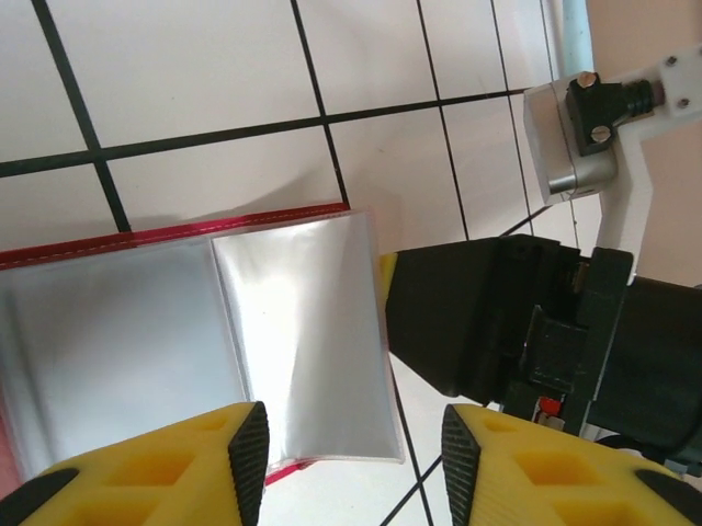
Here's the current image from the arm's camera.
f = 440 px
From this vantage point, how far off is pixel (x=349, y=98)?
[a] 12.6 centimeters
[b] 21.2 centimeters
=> b
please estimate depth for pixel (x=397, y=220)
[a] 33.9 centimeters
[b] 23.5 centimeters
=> b
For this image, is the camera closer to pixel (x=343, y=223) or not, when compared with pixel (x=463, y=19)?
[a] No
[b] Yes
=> b
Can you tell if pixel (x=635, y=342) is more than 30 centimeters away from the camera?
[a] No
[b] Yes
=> a
